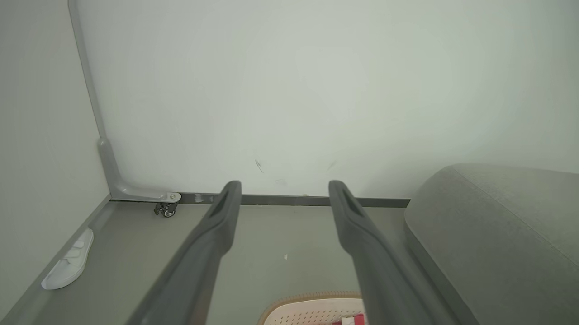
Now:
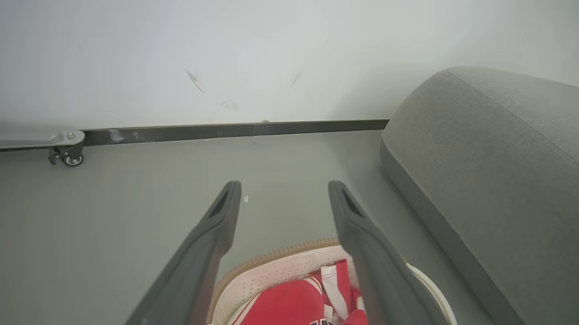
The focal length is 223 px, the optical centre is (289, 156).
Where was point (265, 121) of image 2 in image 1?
[305, 195]
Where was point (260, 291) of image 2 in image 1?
out of view
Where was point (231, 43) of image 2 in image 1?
[287, 141]
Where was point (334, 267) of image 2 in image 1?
[352, 319]
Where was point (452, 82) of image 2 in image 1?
[454, 176]
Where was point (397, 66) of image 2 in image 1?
[417, 156]
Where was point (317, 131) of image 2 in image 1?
hidden
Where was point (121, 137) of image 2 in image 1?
[201, 199]
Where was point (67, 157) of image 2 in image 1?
[166, 210]
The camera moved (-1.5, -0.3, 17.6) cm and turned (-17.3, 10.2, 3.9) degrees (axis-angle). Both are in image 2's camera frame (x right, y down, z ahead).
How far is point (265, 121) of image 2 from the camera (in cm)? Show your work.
Match in image 1: (305, 195)
Lens distortion: small
With the camera's turn undone = (305, 195) rotated by (17.3, -10.2, -3.9) degrees = (265, 127)
Disparity in y = 127 - 121 = 6 px, too small to triangulate
Depth: about 69.4 cm
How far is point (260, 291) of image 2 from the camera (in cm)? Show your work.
Match in image 1: out of view, so can't triangulate
Depth: about 34.6 cm
